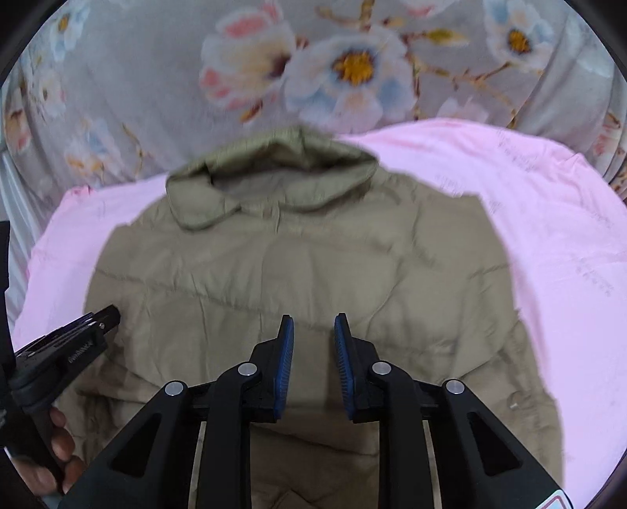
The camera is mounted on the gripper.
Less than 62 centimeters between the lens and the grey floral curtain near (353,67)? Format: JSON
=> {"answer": true}
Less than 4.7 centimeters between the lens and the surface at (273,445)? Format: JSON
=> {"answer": false}
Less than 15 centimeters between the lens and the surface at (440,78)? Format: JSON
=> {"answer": false}
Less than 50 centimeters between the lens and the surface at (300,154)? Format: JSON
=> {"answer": true}
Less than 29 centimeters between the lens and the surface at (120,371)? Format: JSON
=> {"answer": true}
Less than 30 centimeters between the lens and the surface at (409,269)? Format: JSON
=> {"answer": true}
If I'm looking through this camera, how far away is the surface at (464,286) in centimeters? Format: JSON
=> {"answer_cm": 14.8}
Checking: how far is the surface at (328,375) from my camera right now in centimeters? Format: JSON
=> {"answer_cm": 13.0}
